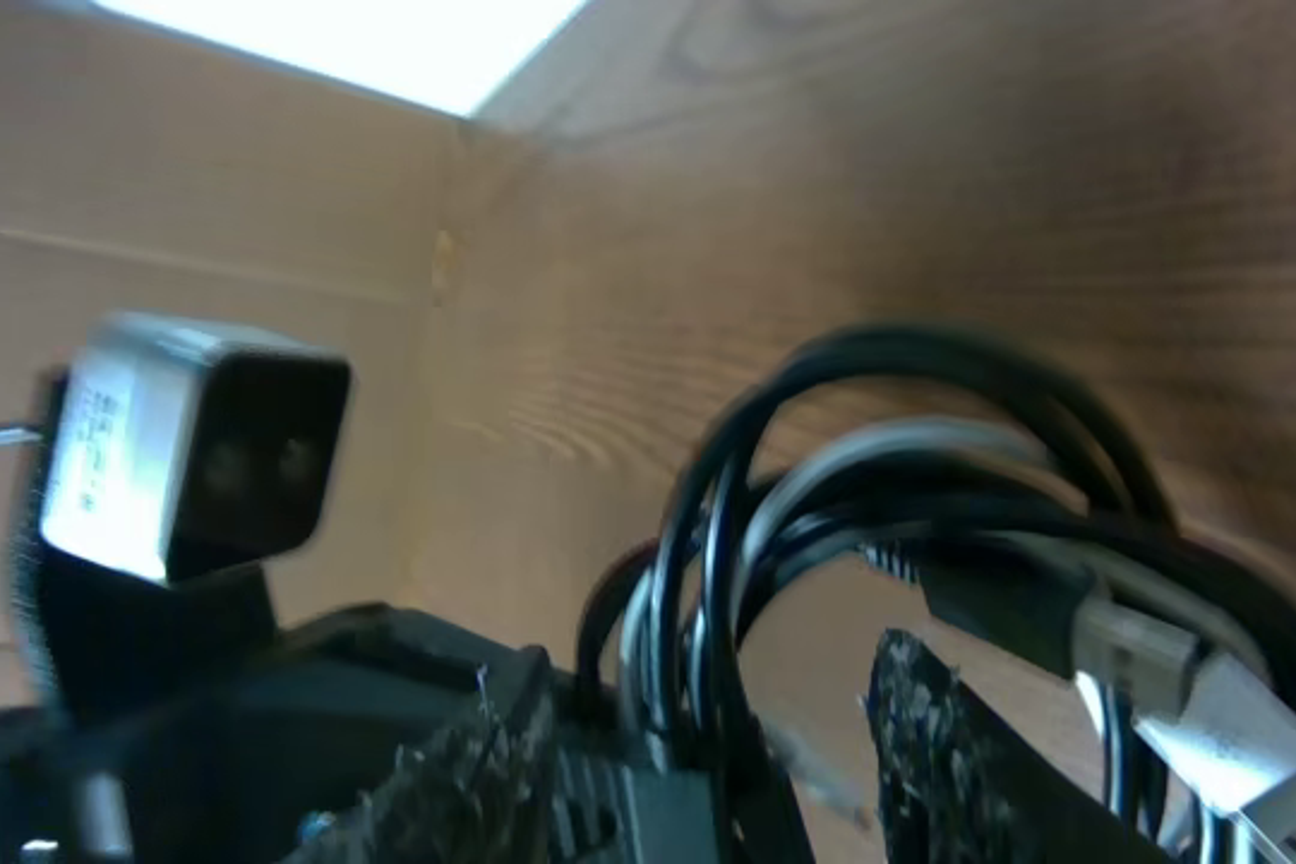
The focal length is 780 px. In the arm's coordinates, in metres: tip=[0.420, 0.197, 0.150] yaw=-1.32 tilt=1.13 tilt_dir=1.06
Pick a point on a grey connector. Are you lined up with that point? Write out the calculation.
Grey connector: pixel (1237, 745)
Where the gripper would land if lowered straight down: (1075, 687)
Gap right in the image: about 0.021 m
Gap up in the image: about -0.008 m
Image right, in the arm's axes = (cos(yaw), sin(yaw)) = (cos(-1.32), sin(-1.32)) = (0.248, -0.969)
Image up, in the arm's axes = (-sin(yaw), cos(yaw)) = (0.969, 0.248)
Move = gap right * image right + gap up * image up = 0.021 * (0.248, -0.969) + (-0.008) * (0.969, 0.248) = (-0.003, -0.022) m
Goal = tip + move = (0.420, 0.197) + (-0.003, -0.022) = (0.417, 0.175) m
Distance to move = sqrt((-0.003)^2 + (-0.022)^2) = 0.022 m
Lined up (within 0.02 m)? 0.022 >= 0.02, so no
